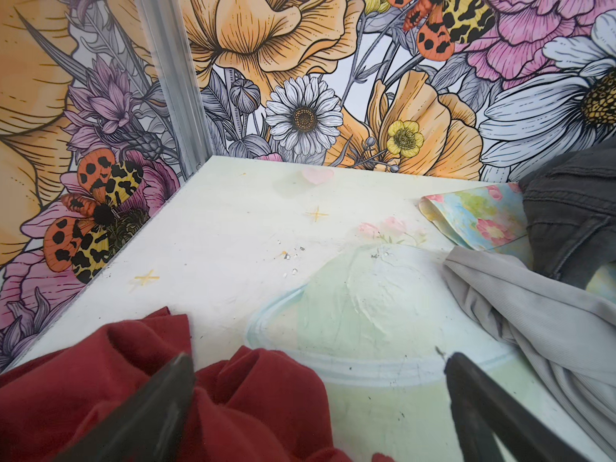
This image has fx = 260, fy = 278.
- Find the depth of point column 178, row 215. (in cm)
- 33.8cm.
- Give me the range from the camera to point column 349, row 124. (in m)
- 0.418m.
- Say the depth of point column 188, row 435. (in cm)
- 10.5cm.
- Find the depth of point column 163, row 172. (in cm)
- 42.3cm.
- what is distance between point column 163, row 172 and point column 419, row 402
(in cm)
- 43.9cm.
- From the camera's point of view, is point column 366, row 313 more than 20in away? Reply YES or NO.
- NO.
